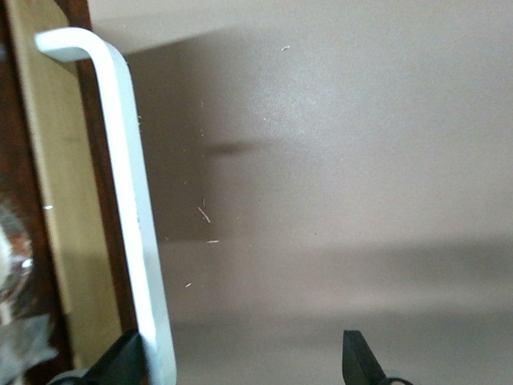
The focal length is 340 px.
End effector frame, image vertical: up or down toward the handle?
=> Up.
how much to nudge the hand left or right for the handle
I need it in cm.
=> Left 7.5 centimetres.
